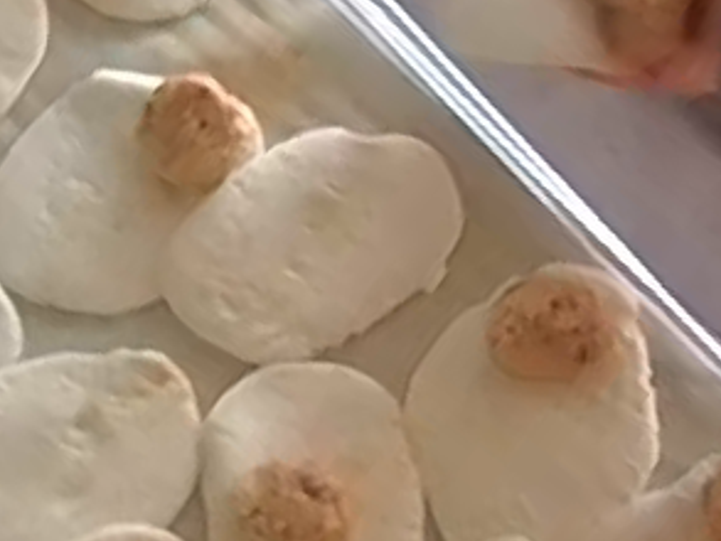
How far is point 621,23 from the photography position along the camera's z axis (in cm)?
50.7

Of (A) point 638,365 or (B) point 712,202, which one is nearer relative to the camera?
(A) point 638,365

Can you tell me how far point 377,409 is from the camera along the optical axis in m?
0.51

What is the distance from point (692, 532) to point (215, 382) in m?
0.18

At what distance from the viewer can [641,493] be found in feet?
1.62

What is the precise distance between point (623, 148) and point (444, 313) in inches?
8.78

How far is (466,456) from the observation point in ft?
1.66

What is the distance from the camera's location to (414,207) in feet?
1.75

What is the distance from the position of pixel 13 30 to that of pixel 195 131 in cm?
9.8

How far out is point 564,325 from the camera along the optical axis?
19.24 inches

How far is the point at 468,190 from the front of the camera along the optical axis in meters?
0.54

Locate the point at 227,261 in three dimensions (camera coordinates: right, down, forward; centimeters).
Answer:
(-5.0, -0.3, 52.4)

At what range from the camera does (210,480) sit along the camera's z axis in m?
0.51

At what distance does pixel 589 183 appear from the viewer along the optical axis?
70.4cm

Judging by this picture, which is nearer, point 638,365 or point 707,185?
point 638,365

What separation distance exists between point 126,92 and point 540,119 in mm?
247

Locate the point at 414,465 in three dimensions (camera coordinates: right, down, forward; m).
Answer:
(0.020, 0.072, 0.504)

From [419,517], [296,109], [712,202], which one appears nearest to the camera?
[419,517]

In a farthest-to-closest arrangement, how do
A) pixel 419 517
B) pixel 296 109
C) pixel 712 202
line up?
pixel 712 202
pixel 296 109
pixel 419 517

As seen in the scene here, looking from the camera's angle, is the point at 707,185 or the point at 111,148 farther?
the point at 707,185

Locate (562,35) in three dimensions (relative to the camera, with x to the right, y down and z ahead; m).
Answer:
(0.076, -0.088, 0.521)

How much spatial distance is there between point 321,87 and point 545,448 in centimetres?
16.9

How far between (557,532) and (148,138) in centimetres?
21.6
